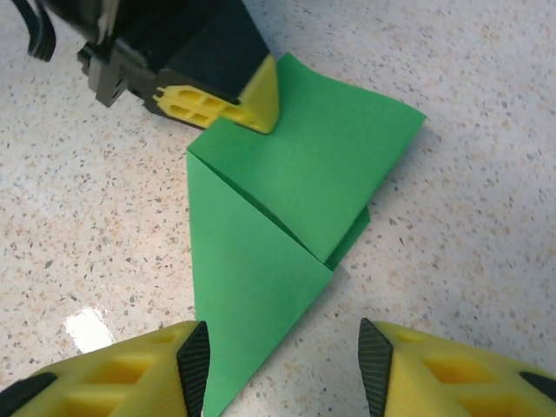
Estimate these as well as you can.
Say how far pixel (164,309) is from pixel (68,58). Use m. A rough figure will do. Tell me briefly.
Around 0.22 meters.
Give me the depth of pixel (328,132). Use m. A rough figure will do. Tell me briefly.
About 0.20 meters from the camera.
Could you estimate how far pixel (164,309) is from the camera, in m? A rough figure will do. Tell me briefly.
Approximately 0.18 meters.
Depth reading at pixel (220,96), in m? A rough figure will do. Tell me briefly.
The depth is 0.16 meters.
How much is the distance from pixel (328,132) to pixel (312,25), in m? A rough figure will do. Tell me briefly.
Approximately 0.12 meters.
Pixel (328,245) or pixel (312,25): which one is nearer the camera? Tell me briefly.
Closer: pixel (328,245)
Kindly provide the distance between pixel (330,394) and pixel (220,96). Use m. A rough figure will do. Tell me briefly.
0.15 meters
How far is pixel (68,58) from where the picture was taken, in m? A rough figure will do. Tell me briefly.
Roughly 0.27 meters.
